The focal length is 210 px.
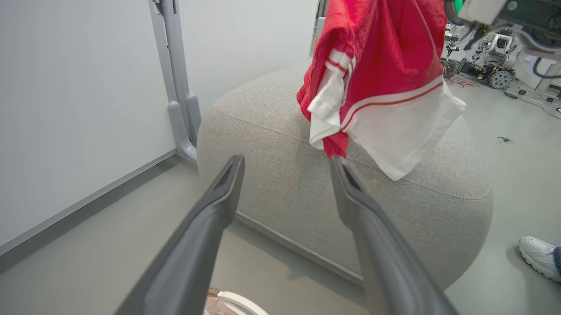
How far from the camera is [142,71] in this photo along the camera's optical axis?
547 mm

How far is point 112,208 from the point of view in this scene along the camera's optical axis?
0.602 metres

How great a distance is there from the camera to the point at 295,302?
472 mm

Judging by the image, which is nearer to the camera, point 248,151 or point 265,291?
point 248,151

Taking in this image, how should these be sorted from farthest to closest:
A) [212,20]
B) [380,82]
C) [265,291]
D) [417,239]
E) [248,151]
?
[212,20], [265,291], [248,151], [417,239], [380,82]

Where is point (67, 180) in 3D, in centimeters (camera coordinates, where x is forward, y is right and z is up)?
(48.7, -51.8, -3.5)

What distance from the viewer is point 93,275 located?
45.6cm

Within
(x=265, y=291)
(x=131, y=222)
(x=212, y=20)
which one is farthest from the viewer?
(x=212, y=20)

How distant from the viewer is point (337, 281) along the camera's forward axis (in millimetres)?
518

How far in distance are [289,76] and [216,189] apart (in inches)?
20.46

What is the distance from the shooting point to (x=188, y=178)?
2.417 ft

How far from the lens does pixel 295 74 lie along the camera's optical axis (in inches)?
22.49

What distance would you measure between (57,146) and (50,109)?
0.276 ft

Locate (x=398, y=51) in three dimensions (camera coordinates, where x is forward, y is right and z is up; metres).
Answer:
(0.229, 0.127, 0.127)

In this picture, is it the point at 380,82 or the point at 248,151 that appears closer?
the point at 380,82

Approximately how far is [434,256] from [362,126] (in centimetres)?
22.9

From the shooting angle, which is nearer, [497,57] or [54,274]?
[54,274]

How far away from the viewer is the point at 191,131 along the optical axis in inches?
30.22

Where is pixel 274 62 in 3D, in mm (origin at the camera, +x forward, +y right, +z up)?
(1063, -36, 522)

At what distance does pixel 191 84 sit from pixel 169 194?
0.370 metres

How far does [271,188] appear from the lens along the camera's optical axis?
15.97 inches

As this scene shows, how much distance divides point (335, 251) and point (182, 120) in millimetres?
613

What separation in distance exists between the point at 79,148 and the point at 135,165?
0.157 meters
